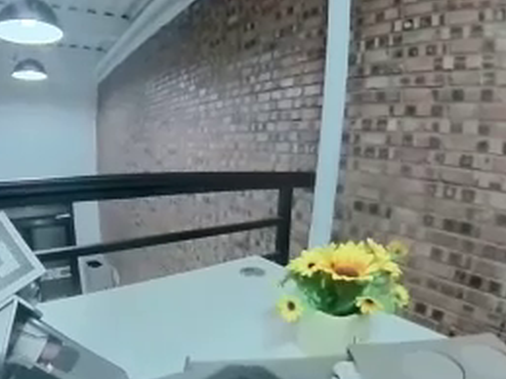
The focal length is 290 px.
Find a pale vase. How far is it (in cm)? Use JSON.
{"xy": [319, 333], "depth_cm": 41.1}
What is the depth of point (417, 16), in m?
0.941
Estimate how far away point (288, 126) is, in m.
1.532
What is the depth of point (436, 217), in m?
1.008
